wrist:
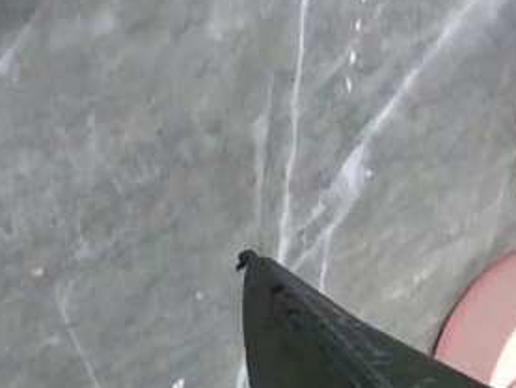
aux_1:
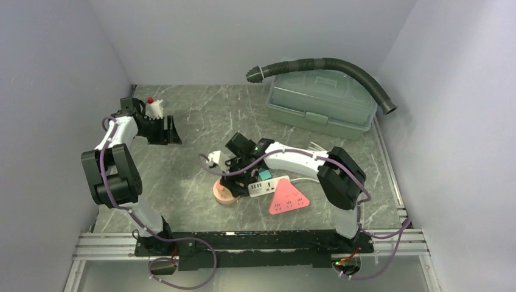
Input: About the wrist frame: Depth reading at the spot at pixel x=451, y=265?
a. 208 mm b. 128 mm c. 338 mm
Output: c
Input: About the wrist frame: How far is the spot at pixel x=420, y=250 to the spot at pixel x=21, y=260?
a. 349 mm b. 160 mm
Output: b
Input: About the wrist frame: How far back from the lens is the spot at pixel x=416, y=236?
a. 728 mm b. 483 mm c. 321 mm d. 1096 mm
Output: c
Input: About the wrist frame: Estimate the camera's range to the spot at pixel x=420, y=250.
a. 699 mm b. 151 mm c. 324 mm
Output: c
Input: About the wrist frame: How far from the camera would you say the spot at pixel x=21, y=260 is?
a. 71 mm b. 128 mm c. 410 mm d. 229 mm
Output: d
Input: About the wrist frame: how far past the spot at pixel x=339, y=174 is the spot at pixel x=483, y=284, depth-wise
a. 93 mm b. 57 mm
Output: b
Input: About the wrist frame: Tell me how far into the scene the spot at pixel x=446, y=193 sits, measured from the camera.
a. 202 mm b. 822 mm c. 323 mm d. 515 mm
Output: c
